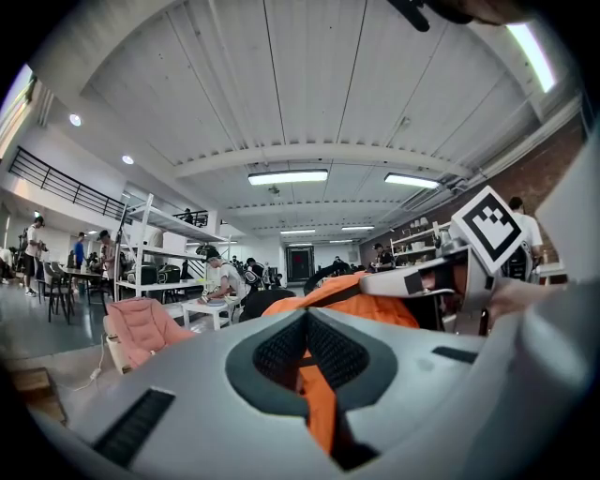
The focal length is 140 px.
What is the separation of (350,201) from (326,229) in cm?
136.8

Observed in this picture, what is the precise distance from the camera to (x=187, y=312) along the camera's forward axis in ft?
4.777

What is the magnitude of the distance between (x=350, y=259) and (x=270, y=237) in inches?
120.12

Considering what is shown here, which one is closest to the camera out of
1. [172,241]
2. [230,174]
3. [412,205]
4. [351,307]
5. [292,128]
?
[351,307]

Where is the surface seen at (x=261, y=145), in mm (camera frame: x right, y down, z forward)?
(-571, -1320, 1775)

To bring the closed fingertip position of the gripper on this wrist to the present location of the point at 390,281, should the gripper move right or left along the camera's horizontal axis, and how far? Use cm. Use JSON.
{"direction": "right", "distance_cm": 8.9}

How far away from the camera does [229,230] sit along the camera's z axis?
499.5cm

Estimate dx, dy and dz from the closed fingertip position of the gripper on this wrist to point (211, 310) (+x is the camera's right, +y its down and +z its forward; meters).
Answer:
(-1.099, 0.837, 1.331)

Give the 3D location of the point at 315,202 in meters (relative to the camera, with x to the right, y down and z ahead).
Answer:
(0.384, -0.958, 3.691)

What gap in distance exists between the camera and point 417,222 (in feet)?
10.592

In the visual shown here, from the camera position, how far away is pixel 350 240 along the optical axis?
4906 millimetres

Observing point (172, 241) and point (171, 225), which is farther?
point (172, 241)

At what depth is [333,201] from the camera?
3643 mm

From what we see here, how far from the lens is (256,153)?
178.0cm

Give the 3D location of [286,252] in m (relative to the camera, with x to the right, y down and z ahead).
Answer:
(-0.541, 0.548, 5.170)

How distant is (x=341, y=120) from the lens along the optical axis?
142.2cm

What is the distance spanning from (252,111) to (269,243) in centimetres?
413.2

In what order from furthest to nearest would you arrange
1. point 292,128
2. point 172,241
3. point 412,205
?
point 172,241, point 412,205, point 292,128

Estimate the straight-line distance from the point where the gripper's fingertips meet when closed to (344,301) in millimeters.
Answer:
70

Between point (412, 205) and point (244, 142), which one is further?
point (412, 205)

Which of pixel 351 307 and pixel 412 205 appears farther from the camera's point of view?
pixel 412 205

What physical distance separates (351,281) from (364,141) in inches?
90.88

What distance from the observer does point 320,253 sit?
5.171 metres

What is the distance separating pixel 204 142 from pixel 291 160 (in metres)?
1.345

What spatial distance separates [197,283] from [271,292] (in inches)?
71.10

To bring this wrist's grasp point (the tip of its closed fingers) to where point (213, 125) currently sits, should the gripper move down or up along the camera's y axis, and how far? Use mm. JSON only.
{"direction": "up", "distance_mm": 1465}

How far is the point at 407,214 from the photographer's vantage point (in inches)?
157.37
